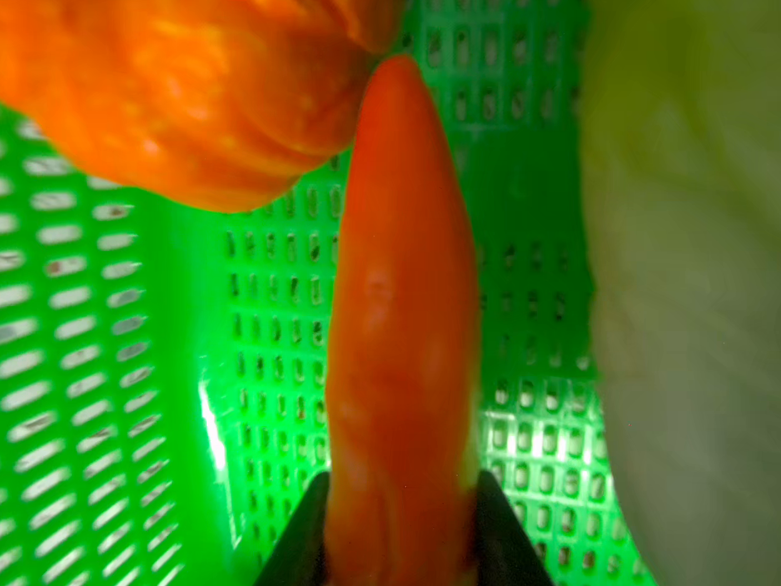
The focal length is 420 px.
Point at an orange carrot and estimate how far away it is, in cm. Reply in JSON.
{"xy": [402, 313], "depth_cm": 6.2}
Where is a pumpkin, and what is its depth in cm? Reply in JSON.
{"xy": [165, 54], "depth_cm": 5.8}
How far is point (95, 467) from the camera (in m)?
0.11
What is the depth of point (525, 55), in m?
0.10
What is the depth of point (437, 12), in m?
0.10
